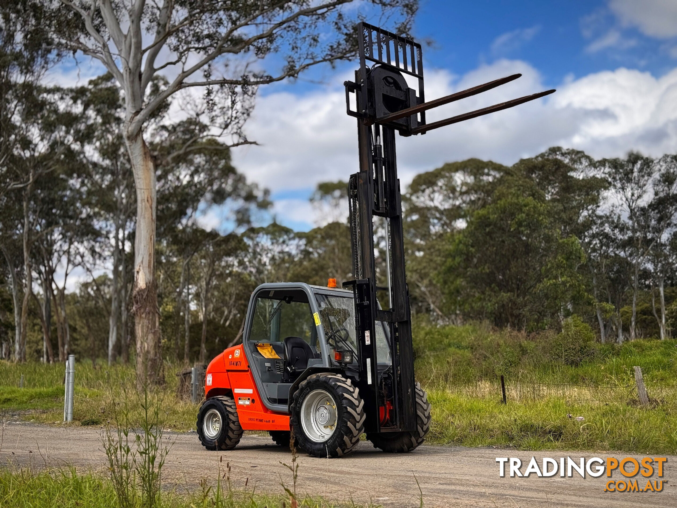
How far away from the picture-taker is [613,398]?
10922mm

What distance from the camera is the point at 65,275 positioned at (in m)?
40.0

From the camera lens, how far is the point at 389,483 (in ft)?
19.0

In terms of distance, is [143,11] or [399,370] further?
[143,11]

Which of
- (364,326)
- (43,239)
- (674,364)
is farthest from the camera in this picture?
(43,239)

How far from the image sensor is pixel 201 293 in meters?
43.8

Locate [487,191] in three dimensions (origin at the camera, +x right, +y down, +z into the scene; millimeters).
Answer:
(8409, -3543, 39625)

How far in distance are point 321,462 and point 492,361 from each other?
12.5m

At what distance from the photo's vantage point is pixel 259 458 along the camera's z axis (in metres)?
7.99

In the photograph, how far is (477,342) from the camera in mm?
22203

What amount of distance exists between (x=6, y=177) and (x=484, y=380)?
28096 mm

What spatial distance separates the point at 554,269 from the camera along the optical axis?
3064 centimetres

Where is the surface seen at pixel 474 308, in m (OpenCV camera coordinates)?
(6.17, 2.49, 31.77)

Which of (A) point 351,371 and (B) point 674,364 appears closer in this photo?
(A) point 351,371

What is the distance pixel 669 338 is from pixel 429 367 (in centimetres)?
1027

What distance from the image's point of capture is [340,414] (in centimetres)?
746

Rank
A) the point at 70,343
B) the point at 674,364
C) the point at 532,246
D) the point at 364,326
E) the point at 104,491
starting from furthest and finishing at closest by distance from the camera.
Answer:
the point at 70,343
the point at 532,246
the point at 674,364
the point at 364,326
the point at 104,491

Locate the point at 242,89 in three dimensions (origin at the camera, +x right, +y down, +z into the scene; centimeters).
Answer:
(-303, -520, 2214)

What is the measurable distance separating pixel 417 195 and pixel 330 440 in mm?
35922

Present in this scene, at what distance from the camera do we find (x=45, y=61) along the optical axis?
29391 millimetres

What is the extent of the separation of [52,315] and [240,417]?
56222mm

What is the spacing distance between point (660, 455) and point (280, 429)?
4.28 metres

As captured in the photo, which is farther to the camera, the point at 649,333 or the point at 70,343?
the point at 70,343
